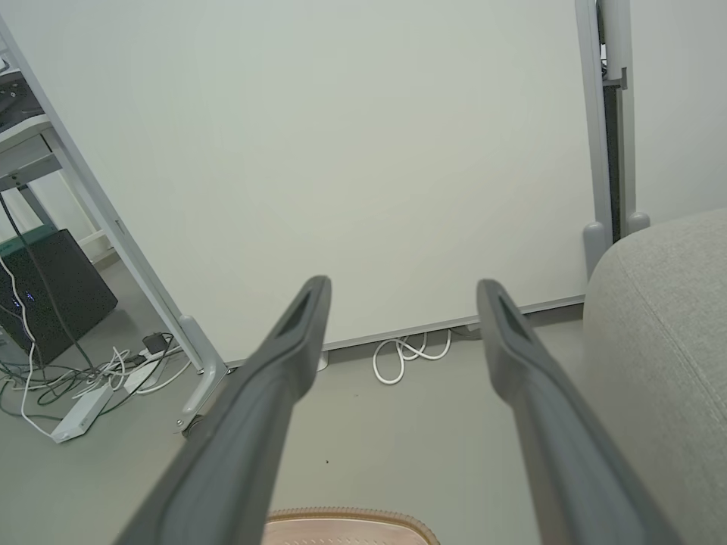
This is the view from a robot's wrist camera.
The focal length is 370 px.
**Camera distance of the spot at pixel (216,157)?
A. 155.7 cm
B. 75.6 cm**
B

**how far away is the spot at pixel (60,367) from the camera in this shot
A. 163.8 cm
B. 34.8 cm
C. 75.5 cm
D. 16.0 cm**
A

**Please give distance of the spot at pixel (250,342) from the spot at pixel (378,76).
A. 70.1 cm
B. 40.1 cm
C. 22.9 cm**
A

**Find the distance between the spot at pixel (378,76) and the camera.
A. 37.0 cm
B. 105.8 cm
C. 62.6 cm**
C

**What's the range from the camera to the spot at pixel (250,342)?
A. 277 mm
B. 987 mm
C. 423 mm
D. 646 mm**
B

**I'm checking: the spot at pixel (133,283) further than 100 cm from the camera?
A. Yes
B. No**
A

